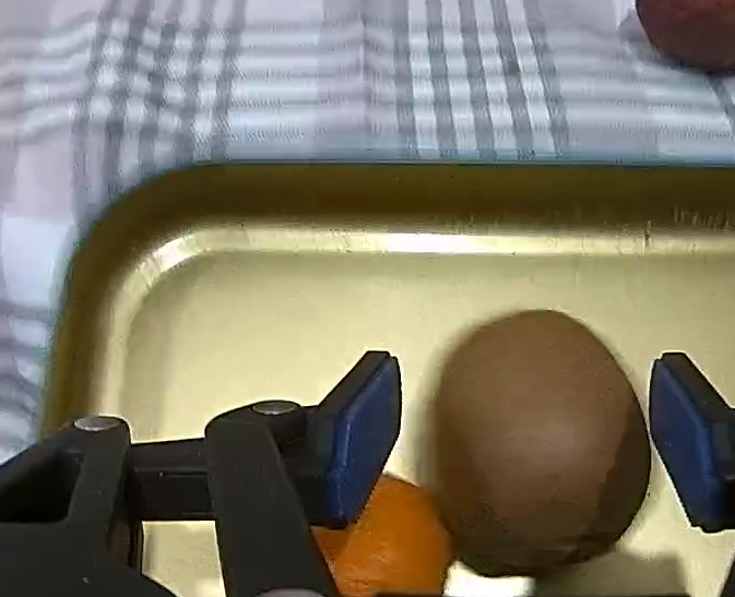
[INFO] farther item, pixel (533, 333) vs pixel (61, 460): Pixel (533, 333).
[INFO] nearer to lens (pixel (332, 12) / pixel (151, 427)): Pixel (151, 427).
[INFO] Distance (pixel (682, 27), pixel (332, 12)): 110 mm.
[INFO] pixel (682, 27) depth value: 220 mm.
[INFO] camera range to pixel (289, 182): 218 mm.
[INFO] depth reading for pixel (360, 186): 218 mm.
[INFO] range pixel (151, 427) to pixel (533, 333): 111 mm.
